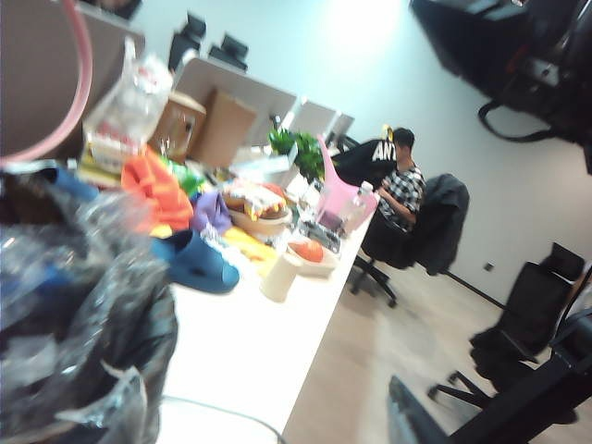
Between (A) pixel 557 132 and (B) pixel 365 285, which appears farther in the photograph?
(B) pixel 365 285

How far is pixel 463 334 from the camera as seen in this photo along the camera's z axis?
3.72m

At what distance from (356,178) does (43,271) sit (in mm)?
1865

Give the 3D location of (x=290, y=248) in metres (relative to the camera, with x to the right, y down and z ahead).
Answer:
(-0.036, 0.069, 1.140)

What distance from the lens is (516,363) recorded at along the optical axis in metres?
2.12

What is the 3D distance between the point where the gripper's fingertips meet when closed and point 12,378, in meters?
0.17

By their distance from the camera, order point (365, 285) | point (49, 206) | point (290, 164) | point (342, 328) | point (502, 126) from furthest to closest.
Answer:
1. point (502, 126)
2. point (365, 285)
3. point (342, 328)
4. point (290, 164)
5. point (49, 206)

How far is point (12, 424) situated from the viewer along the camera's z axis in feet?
0.66

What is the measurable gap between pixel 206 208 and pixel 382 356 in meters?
1.96

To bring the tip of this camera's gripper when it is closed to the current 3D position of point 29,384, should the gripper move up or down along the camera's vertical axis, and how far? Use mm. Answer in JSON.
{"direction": "down", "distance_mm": 42}

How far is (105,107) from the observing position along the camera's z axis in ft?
2.91

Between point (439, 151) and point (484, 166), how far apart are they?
0.52 meters

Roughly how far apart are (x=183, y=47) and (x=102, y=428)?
3.70m

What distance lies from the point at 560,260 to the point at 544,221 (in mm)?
2686

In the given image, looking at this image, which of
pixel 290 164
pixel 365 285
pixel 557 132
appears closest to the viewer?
pixel 557 132

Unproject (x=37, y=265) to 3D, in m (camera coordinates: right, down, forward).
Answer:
(-0.153, 0.024, 0.242)

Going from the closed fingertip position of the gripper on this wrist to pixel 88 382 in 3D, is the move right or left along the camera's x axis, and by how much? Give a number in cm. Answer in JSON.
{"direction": "left", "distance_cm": 11.0}

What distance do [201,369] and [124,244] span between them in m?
0.41

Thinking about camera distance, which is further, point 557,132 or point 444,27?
point 557,132

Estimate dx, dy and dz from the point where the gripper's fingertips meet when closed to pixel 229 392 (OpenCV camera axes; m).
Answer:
(-0.101, 0.216, 0.535)

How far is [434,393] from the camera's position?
8.246 feet

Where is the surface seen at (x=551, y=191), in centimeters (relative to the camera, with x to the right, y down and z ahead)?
(273.4, -34.5, 466.0)

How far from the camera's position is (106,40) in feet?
2.77

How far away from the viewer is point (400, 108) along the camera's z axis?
4730 mm

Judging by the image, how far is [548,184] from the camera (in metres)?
4.66

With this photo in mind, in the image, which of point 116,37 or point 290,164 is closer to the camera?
point 116,37

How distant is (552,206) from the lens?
184.46 inches
